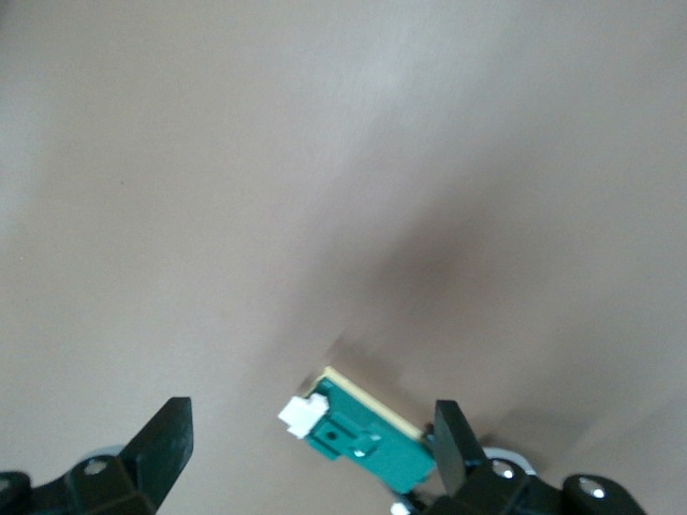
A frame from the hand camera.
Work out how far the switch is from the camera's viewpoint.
33.4 cm
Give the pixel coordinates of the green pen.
Green pen not found
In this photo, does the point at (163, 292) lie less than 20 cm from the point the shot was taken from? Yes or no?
No
